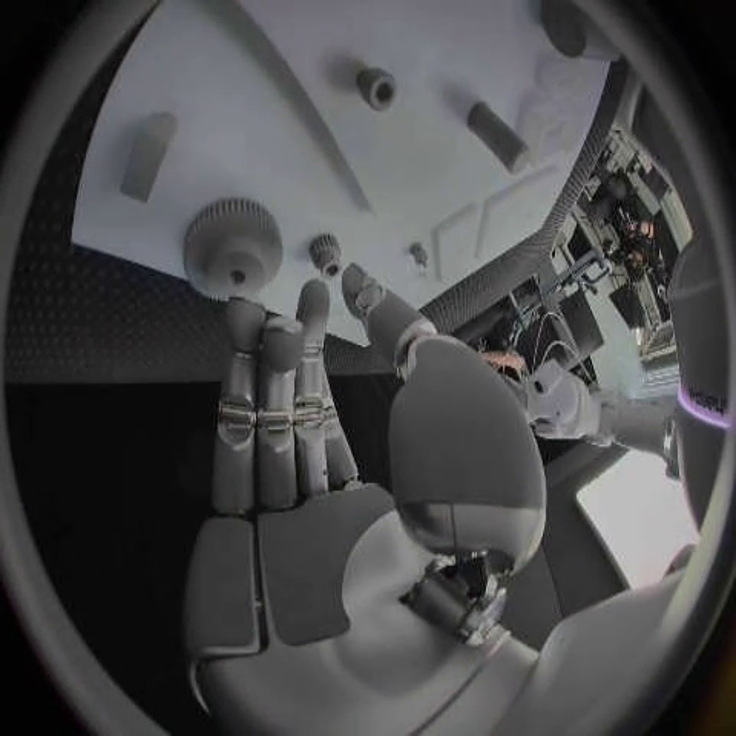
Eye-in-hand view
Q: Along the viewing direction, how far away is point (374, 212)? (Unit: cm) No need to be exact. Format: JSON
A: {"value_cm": 13}
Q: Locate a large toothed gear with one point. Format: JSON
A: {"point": [232, 244]}
